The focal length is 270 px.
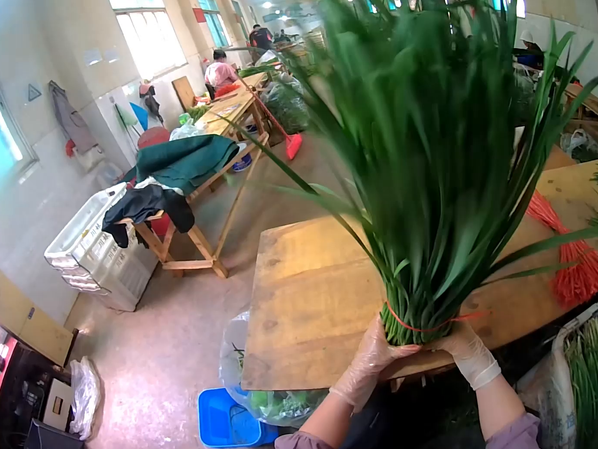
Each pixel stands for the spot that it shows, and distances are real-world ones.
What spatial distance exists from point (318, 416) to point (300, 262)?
0.37 m

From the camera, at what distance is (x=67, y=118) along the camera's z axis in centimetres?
151.4

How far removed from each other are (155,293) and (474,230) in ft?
5.65

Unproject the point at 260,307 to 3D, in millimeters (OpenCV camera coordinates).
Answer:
(-86, 188, 580)

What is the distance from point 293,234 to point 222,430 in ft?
2.69

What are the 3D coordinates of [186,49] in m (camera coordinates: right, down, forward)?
(-2.004, -3.207, 3.786)

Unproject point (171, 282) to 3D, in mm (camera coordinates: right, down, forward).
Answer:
(-793, 369, 1515)

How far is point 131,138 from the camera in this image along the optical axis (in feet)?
7.17

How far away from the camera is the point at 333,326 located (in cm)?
50.1

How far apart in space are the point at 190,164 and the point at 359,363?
1196mm

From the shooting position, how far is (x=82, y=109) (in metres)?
1.73

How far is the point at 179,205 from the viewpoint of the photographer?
3.475 ft

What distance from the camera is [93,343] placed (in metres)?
1.25

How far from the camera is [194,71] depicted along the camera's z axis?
3.96m

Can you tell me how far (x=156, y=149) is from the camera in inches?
47.19

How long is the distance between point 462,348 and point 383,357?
139 millimetres

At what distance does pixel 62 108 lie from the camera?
1.45m
